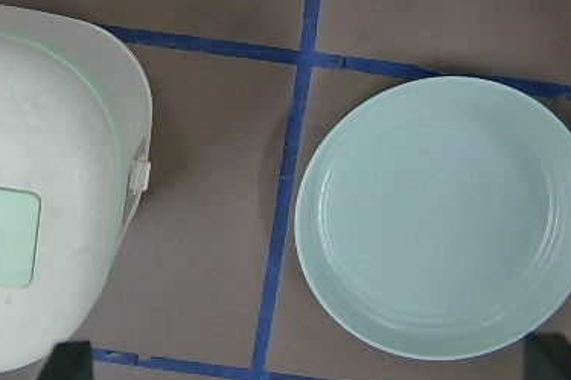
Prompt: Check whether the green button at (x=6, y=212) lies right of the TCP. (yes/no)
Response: No

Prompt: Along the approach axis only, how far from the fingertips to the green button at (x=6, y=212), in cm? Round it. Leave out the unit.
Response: 15

